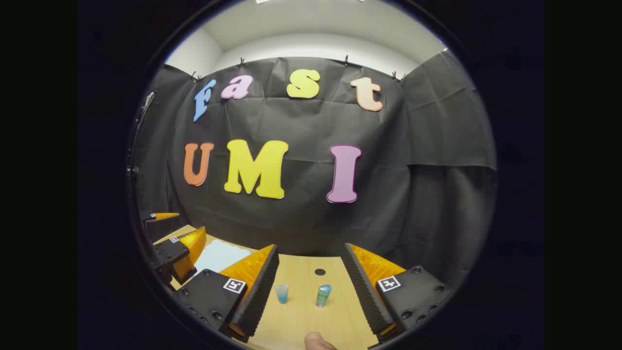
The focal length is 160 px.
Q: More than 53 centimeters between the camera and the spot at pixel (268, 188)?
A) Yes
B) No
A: A) Yes
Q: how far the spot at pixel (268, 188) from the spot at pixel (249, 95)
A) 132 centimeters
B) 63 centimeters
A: B) 63 centimeters
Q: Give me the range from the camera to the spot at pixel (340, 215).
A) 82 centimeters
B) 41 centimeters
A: A) 82 centimeters
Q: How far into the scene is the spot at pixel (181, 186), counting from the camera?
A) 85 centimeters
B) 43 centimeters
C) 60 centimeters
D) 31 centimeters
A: A) 85 centimeters
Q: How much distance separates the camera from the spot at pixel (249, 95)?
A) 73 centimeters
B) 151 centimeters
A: A) 73 centimeters
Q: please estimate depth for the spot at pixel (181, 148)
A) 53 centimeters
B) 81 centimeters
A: B) 81 centimeters
